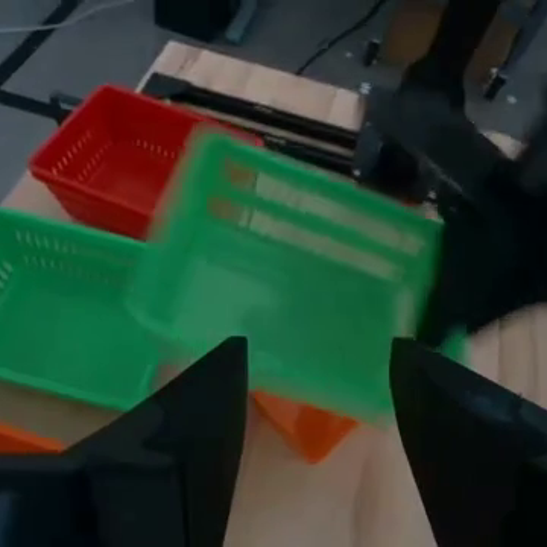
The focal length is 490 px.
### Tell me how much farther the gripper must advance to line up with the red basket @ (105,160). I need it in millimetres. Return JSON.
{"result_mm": 387}

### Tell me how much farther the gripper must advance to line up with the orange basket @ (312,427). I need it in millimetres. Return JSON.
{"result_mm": 324}

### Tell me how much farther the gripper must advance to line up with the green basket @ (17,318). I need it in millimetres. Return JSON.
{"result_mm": 238}

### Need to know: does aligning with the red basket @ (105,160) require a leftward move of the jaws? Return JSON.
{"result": true}

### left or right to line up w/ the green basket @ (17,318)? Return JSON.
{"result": "left"}

